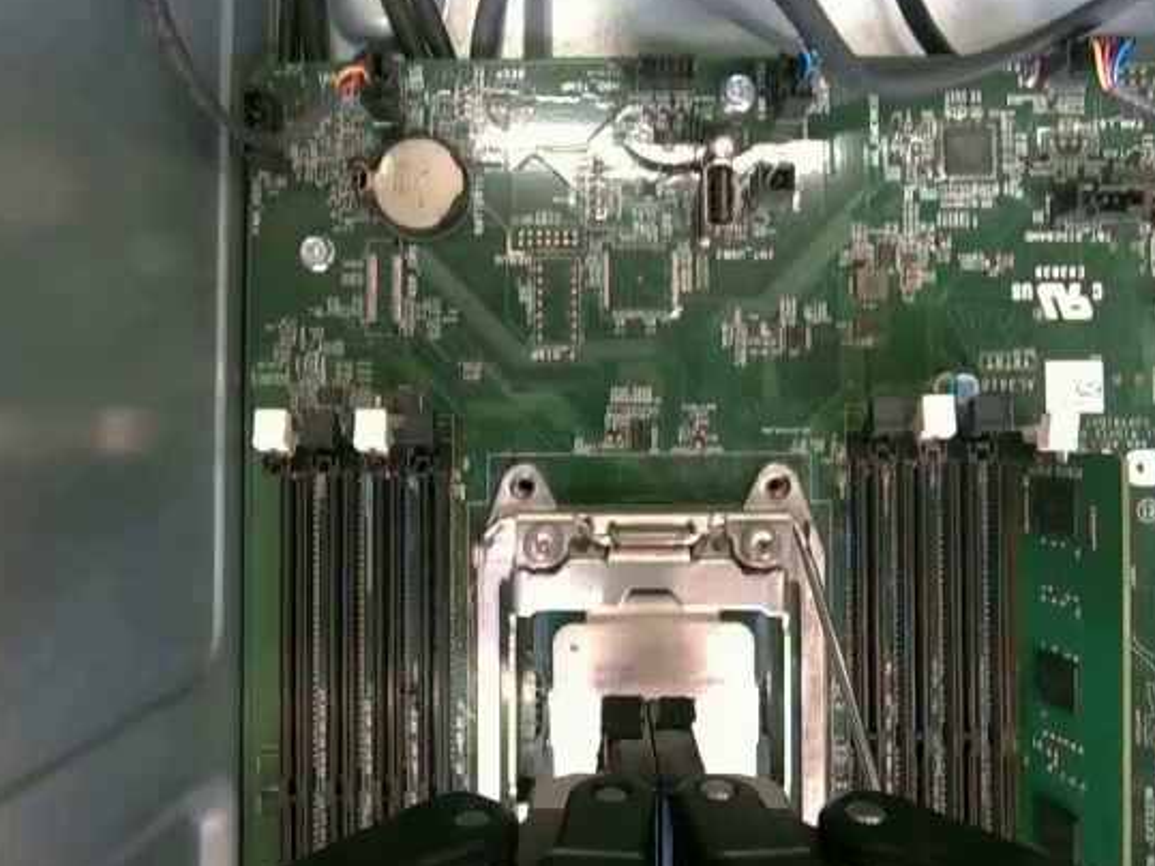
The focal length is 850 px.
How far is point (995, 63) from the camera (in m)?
0.181
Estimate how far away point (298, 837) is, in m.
0.184
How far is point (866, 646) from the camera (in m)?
0.183
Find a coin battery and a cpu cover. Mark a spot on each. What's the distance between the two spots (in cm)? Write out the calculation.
Coin battery: pixel (416, 185), depth ≈ 18.4 cm
Cpu cover: pixel (648, 545), depth ≈ 18.1 cm
Offset across the image ≈ 9.2 cm
Depth offset = 18.4 - 18.1 = 0.3 cm
Total distance = √(offset across the image² + depth offset²) = √(9.2² + 0.3²) = 9.2 cm
